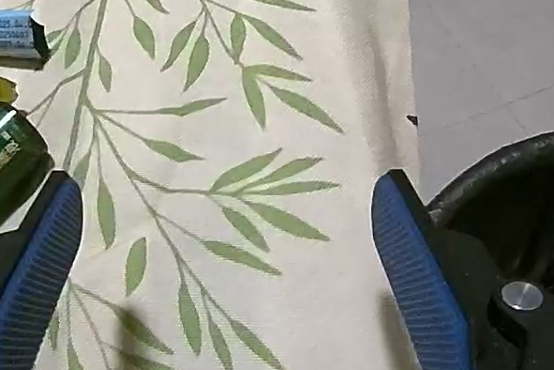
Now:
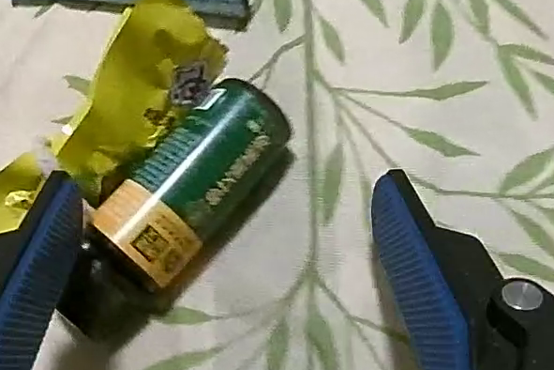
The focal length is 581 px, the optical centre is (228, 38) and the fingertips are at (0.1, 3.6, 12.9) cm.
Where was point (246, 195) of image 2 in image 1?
[9, 191]
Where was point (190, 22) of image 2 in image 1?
out of view
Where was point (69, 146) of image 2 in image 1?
out of view
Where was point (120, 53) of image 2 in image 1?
out of view
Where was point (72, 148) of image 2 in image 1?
out of view
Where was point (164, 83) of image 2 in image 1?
out of view
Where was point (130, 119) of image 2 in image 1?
out of view
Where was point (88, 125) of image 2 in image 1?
out of view
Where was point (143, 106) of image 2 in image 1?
out of view
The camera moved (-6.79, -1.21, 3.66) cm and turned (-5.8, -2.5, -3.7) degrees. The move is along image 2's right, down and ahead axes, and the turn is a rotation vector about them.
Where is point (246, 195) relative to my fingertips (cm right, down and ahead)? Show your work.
Same point in image 1: (9, 191)
Lens distortion: too large to triangulate
Estimated depth ≈ 14.3 cm
Right of the camera = (x - centre x) * depth / focal length = (246 - 228) * 14.3 / 581 = 0.4 cm
Down from the camera = (y - centre y) * depth / focal length = (195 - 38) * 14.3 / 581 = 3.9 cm
Offset = (right, down, depth) - fingertips = (0.4, 3.9, 14.3) - (0.1, 3.6, 12.9) = (0.3, 0.3, 1.4) cm
Between the fingers? maybe
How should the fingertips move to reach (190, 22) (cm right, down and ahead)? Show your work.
Same point in image 1: out of view, so can't triangulate
Estimated depth ≈ 14.2 cm
Right of the camera = (x - centre x) * depth / focal length = (190 - 228) * 14.2 / 581 = -0.9 cm
Down from the camera = (y - centre y) * depth / focal length = (22 - 38) * 14.2 / 581 = -0.4 cm
Offset = (right, down, depth) - fingertips = (-0.9, -0.4, 14.2) - (0.1, 3.6, 12.9) = (-1.0, -4.0, 1.3) cm
Between the fingers? no
